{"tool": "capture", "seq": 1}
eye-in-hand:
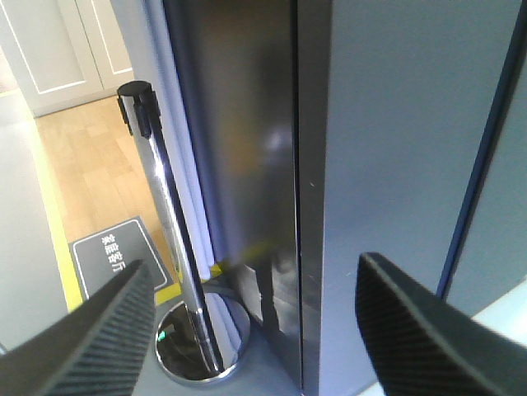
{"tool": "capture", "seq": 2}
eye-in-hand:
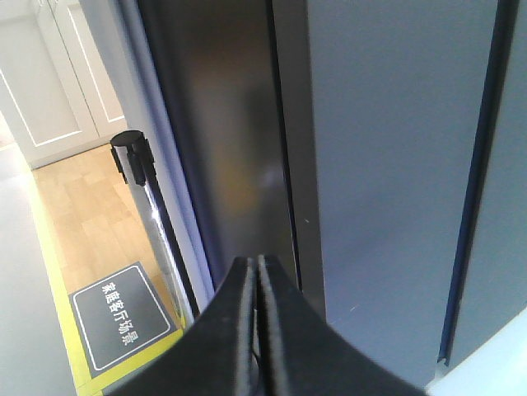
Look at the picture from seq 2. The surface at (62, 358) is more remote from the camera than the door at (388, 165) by 32.0 inches.
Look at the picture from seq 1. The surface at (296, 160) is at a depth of 25.4 inches.
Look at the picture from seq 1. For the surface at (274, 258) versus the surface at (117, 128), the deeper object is the surface at (117, 128).
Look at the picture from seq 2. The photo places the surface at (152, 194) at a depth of 34.3 inches.
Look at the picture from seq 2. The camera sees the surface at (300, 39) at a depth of 18.6 inches.
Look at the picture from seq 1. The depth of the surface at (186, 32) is 35.2 inches.
